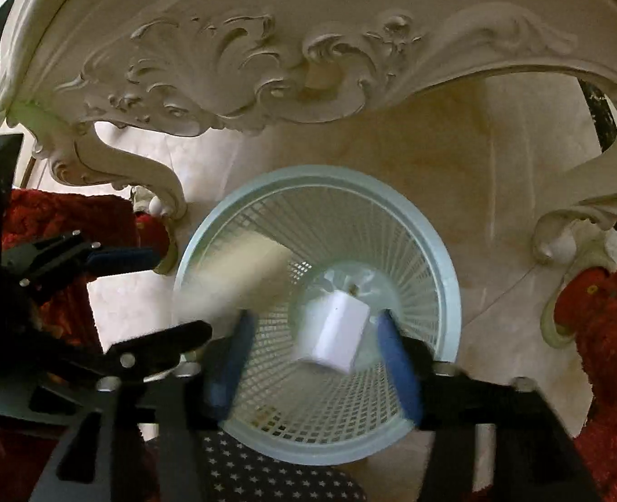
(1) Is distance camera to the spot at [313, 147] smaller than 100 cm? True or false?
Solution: True
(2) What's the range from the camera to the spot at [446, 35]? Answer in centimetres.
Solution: Looks like 9.2 cm.
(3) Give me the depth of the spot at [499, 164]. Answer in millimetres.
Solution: It's 378 mm away.
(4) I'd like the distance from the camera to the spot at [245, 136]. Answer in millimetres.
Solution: 564 mm from the camera.
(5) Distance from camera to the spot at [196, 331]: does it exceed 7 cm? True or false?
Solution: True
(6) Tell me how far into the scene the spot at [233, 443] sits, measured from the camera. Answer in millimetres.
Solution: About 259 mm from the camera.
